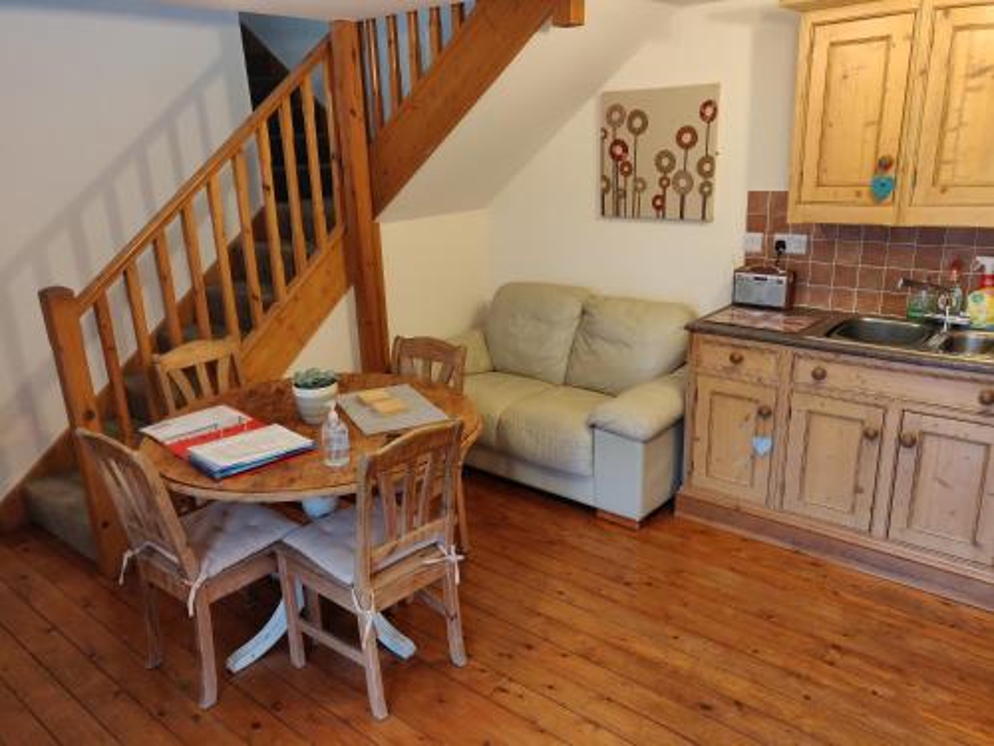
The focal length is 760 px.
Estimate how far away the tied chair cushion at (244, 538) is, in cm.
239.3
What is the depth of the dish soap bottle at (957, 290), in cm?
294.9
